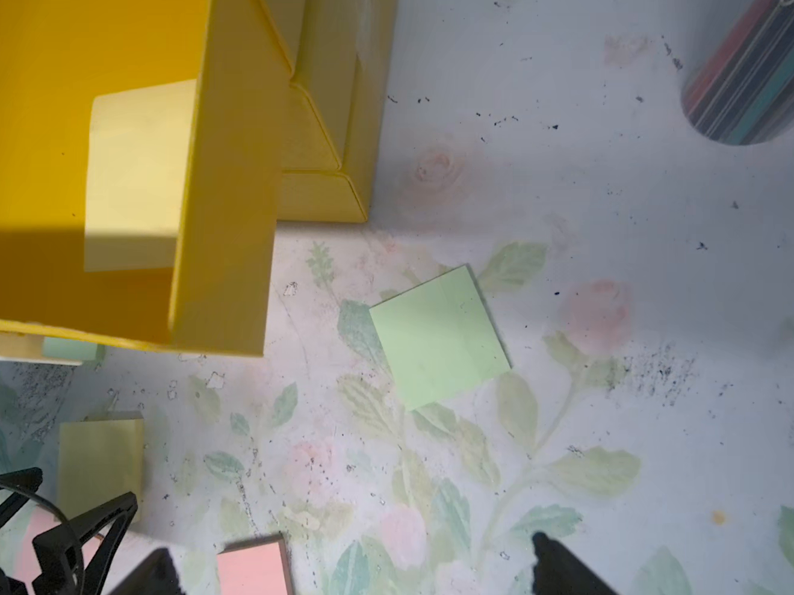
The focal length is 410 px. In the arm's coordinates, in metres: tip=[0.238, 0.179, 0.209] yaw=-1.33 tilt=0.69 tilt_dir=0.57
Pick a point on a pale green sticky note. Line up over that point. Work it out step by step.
Pale green sticky note: pixel (433, 324)
Where the gripper would land: (422, 461)
Error right in the picture ≈ 0.012 m
Error up in the picture ≈ 0.090 m
Picture right, in the arm's axes = (cos(yaw), sin(yaw)) = (cos(-1.33), sin(-1.33)) = (0.238, -0.971)
Picture up, in the arm's axes = (-sin(yaw), cos(yaw)) = (0.971, 0.238)
Move = error right × picture right + error up × picture up = 0.012 × (0.238, -0.971) + 0.090 × (0.971, 0.238) = (0.090, 0.010) m
New position = tip + move = (0.238, 0.179) + (0.090, 0.010) = (0.328, 0.189) m
Distance to move = √(0.090² + 0.010²) = 0.091 m
Already lined up (within 0.02 m)? 0.091 ≥ 0.02, so no
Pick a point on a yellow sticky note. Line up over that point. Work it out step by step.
Yellow sticky note: pixel (141, 121)
Where the gripper would land: (422, 461)
Error right in the picture ≈ -0.103 m
Error up in the picture ≈ 0.148 m
Picture right, in the arm's axes = (cos(yaw), sin(yaw)) = (cos(-1.33), sin(-1.33)) = (0.238, -0.971)
Picture up, in the arm's axes = (-sin(yaw), cos(yaw)) = (0.971, 0.238)
Move = error right × picture right + error up × picture up = -0.103 × (0.238, -0.971) + 0.148 × (0.971, 0.238) = (0.119, 0.135) m
New position = tip + move = (0.238, 0.179) + (0.119, 0.135) = (0.357, 0.314) m
Distance to move = √(0.119² + 0.135²) = 0.180 m
Already lined up (within 0.02 m)? 0.180 ≥ 0.02, so no
